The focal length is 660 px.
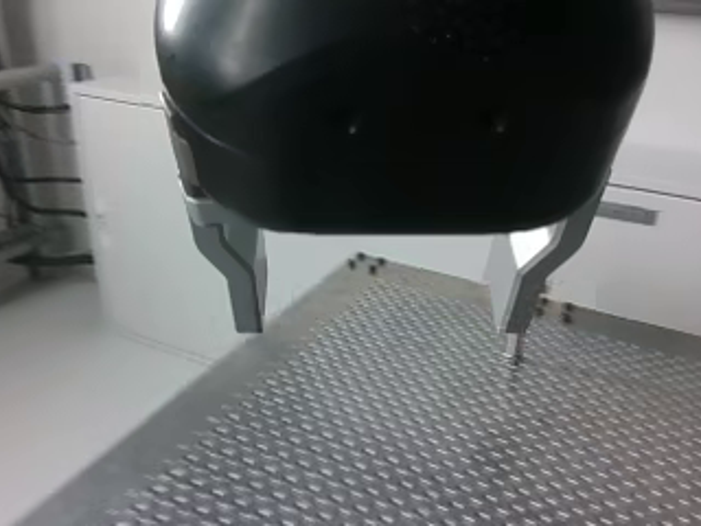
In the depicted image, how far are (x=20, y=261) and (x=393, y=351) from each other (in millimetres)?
1845

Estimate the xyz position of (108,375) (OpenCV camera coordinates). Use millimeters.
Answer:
(-664, 310, 1805)

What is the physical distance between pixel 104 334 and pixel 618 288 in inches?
57.41

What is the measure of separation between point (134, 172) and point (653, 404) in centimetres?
136.7

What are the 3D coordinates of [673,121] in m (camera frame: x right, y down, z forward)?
(0.574, -0.251, 1.213)

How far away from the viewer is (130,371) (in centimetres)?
182.4

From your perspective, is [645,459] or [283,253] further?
[283,253]

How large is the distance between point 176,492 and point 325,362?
0.693ft

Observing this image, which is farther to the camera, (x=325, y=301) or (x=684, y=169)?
(x=684, y=169)

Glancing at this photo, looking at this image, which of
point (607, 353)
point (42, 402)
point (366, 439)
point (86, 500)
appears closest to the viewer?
point (86, 500)

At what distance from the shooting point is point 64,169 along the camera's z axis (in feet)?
6.930

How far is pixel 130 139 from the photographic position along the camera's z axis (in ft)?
5.334

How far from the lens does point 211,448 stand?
21.10 inches

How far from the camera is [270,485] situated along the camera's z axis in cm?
50.3

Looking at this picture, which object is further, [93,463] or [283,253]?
[283,253]

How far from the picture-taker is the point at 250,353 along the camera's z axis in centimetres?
66.6

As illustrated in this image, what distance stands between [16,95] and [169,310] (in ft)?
2.793

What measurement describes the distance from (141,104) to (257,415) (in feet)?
3.913

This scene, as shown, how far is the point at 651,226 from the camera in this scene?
1172 millimetres

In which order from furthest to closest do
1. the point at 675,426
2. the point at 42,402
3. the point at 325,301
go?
the point at 42,402, the point at 325,301, the point at 675,426

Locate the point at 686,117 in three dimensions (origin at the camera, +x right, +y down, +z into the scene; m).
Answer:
(0.591, -0.256, 1.202)

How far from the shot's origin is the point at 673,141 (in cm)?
122.9

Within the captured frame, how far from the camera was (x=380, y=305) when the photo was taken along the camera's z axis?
2.540ft
